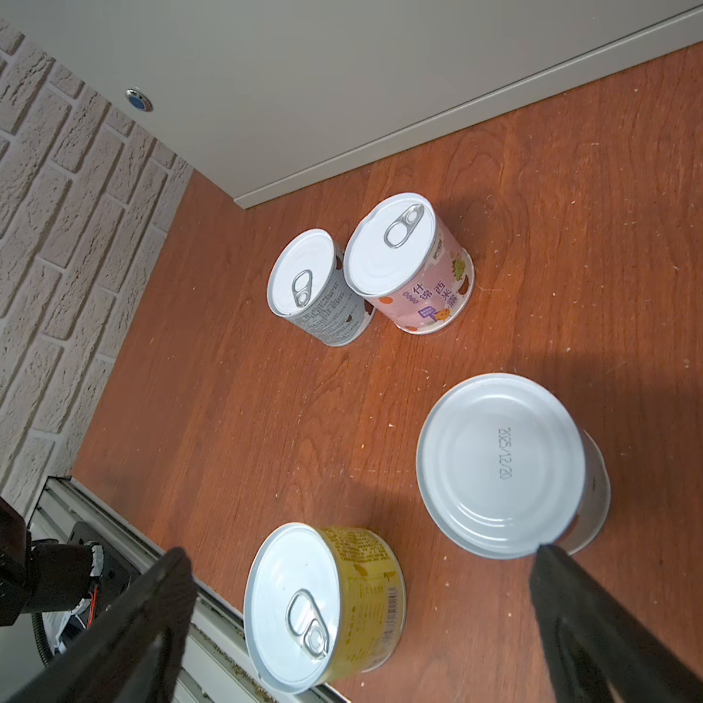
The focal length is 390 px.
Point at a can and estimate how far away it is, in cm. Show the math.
Location: (409, 269)
Opposite edges: (364, 217), (457, 315)
Span in the image = √((457 − 364)² + (315 − 217)²) = 135 px
Real span ≈ 9.5 cm
Distance = focal length × real span ÷ span in the image = 390 × 9.5 ÷ 135 = 27.4 cm
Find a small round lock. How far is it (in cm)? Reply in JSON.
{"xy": [135, 96], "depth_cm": 42.2}
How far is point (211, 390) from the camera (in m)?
0.462
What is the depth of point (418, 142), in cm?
37.8
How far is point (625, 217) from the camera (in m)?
0.238
